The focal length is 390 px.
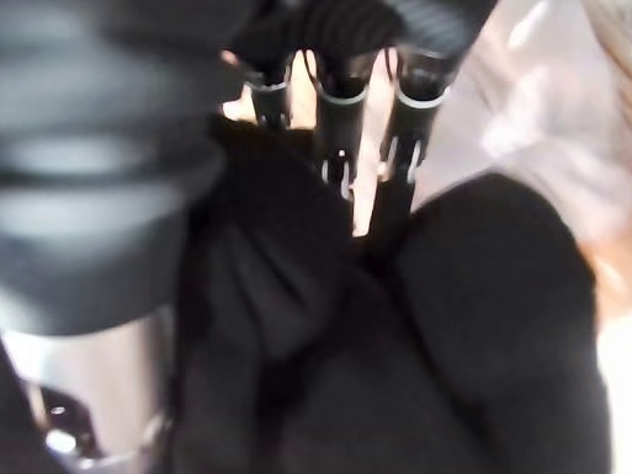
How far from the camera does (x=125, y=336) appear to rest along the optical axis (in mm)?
58

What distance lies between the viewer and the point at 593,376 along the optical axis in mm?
99

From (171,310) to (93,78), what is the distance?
0.036 metres

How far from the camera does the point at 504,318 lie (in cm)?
9.8

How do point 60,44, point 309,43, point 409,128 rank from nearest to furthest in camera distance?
point 60,44
point 309,43
point 409,128

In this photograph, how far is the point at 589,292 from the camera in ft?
0.331

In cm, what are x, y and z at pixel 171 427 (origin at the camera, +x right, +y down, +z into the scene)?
(-3.0, 4.0, 7.5)

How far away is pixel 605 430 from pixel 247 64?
0.125m

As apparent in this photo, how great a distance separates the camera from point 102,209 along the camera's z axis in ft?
0.158

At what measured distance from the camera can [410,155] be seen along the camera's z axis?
12.1cm

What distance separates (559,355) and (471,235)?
0.118ft

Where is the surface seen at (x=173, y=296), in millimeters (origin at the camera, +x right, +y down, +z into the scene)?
(-24, 10, 63)

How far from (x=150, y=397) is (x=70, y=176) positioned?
0.130 feet

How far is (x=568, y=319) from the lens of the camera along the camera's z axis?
0.098 meters

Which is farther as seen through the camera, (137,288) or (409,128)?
(409,128)

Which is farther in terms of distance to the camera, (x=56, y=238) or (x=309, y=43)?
(x=309, y=43)

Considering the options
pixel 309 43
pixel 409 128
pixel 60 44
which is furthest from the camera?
pixel 409 128

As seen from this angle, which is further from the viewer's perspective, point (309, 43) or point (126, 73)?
point (309, 43)

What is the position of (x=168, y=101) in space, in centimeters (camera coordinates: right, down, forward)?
(-1.8, -1.6, 4.8)

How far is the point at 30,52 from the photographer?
0.040 meters

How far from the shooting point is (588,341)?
9.9cm

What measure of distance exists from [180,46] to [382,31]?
0.042 m
